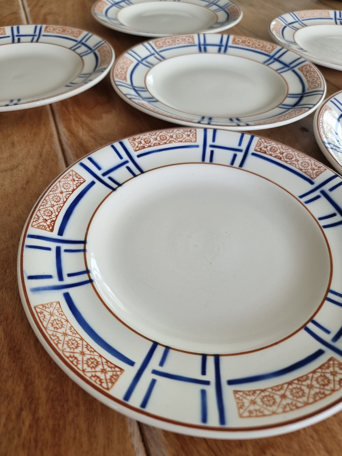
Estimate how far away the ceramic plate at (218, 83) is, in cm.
37.0
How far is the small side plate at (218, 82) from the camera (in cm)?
37.0
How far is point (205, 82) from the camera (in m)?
0.355
